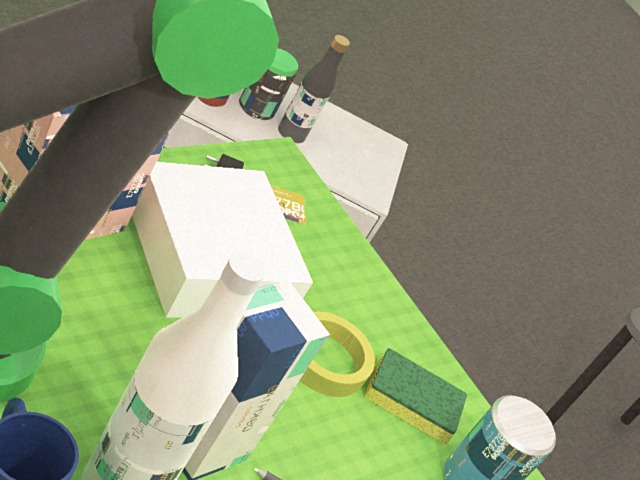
Input: If I'm looking through this camera, how far away is the bottle seen at [178, 384]? Answer in a sentence.
Output: Looking through the camera, the bottle seen at [178, 384] is about 93 centimetres away.
Input: What's the camera's distance to the can seen at [503, 443]? Answer in a sentence.
Output: The distance from the camera to the can seen at [503, 443] is 119 centimetres.
Input: Need depth of the spot at [315, 312] from the camera. Answer in a sentence.
Output: In this image, the depth of the spot at [315, 312] is roughly 132 centimetres.
Input: Work out how far the box seen at [208, 229] is from the can seen at [503, 443]. Answer in a sentence.
Output: Measured in 3D, the distance from the box seen at [208, 229] to the can seen at [503, 443] is 38 centimetres.
